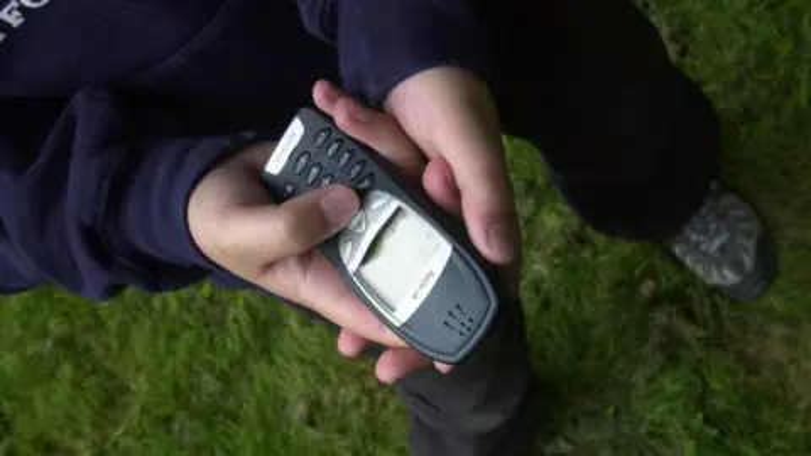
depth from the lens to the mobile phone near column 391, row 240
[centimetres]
75.3 cm

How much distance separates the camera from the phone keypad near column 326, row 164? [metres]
0.771 m

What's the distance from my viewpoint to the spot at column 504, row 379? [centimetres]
105.2 cm

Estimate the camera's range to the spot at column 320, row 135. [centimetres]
77.8 cm

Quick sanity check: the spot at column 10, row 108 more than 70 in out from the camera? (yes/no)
no

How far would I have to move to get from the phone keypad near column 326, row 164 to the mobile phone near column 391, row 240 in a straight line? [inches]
2.0 in

